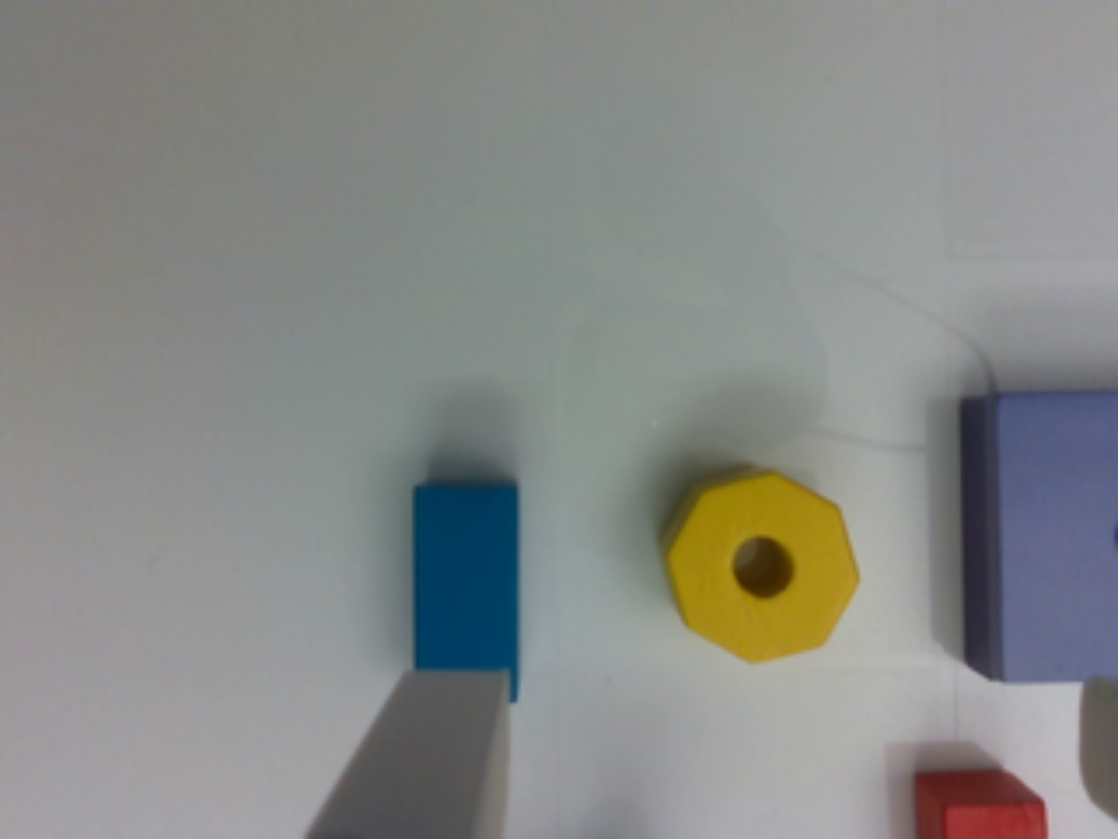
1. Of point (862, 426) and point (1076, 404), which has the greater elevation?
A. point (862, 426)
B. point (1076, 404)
B.
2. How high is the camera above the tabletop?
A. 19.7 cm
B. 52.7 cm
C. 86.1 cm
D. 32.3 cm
D.
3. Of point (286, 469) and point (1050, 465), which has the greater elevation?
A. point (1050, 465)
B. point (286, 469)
A.
